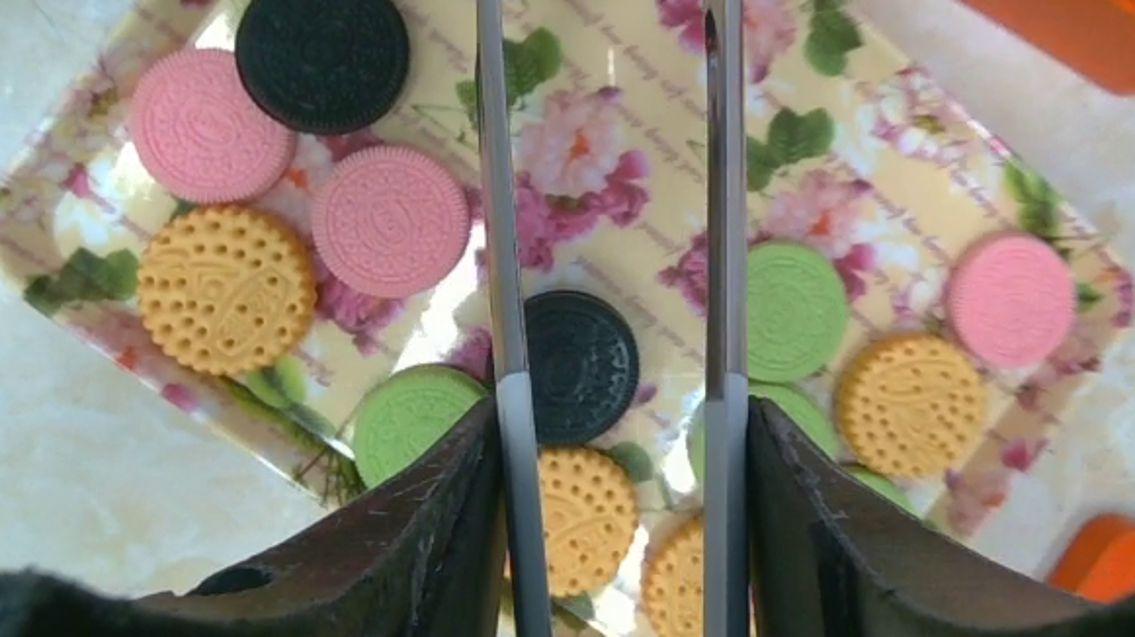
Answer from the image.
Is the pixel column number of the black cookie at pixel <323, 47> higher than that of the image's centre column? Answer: no
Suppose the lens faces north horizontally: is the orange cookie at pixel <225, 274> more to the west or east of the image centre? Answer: west
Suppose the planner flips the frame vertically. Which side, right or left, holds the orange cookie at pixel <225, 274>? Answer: left
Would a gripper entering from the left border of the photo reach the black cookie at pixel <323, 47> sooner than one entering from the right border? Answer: yes
